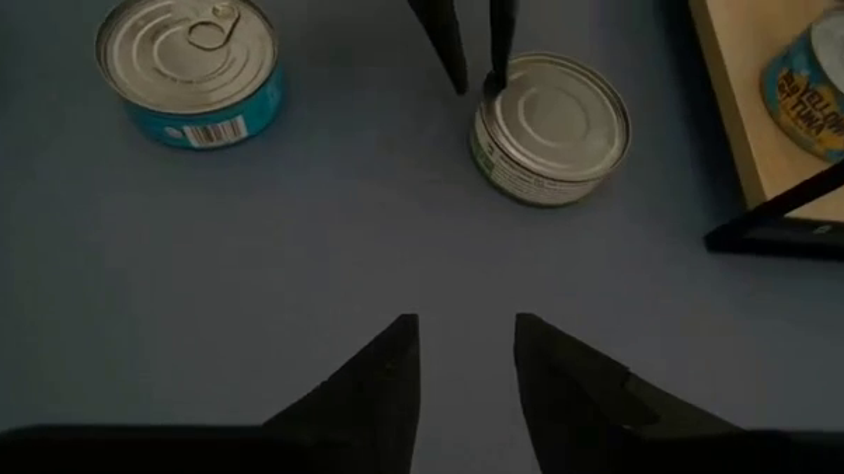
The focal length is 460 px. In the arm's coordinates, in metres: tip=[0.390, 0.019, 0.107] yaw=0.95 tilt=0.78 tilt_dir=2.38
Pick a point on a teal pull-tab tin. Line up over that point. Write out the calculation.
Teal pull-tab tin: pixel (188, 68)
Going straight down, the gripper lands at: (411, 391)
Offset right in the picture ≈ -0.118 m
Offset up in the picture ≈ 0.150 m
Picture right, in the arm's axes = (cos(yaw), sin(yaw)) = (cos(0.95), sin(0.95)) = (0.582, 0.813)
Picture up, in the arm's axes = (-sin(yaw), cos(yaw)) = (-0.813, 0.582)
Move = offset right * picture right + offset up * picture up = -0.118 * (0.582, 0.813) + 0.150 * (-0.813, 0.582) = (-0.191, -0.009) m
Target = tip + move = (0.390, 0.019) + (-0.191, -0.009) = (0.199, 0.010) m
Length of the move = sqrt((-0.191)^2 + (-0.009)^2) = 0.191 m
Lined up already (within 0.02 m)? 0.191 >= 0.02, so no
